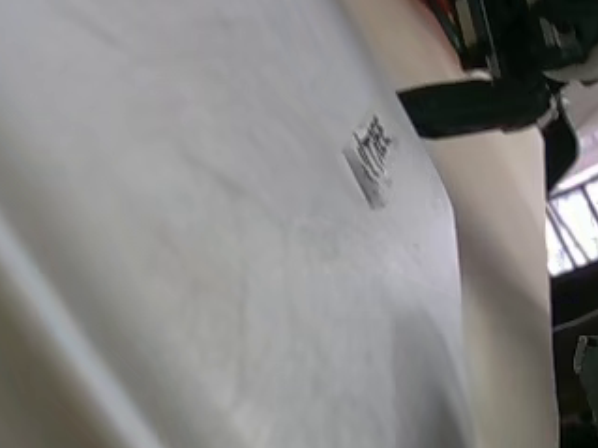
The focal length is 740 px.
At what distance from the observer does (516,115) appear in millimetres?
255

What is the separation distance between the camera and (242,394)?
64 millimetres

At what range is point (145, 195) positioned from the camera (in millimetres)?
66

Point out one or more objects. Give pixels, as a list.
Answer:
- box (147,267)

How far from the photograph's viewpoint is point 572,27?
0.248m

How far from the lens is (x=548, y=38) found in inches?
9.89
